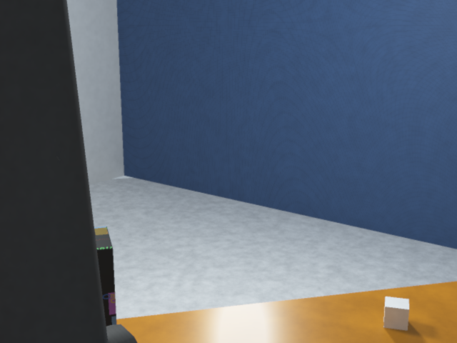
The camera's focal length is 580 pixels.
From the viewpoint of this photo, the block at 396,313 is 2.6 ft away.
Point 31,297 has a depth from the camera of 1.0 ft.
In camera coordinates, point 148,102 has a depth of 16.1 ft.
